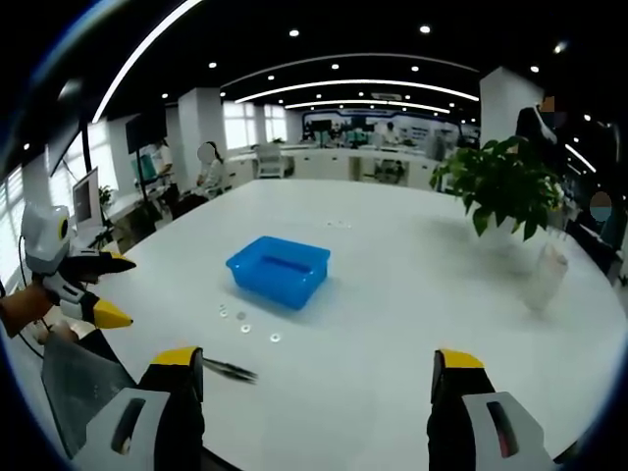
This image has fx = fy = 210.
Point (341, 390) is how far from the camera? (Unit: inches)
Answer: 8.4 inches
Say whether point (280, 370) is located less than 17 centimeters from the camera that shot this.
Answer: no
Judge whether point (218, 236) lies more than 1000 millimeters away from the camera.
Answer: no
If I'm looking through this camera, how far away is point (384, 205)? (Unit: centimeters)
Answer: 73.5 centimeters
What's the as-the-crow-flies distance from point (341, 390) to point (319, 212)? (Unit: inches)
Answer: 22.3 inches
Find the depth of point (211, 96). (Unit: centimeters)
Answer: 291.5 centimeters
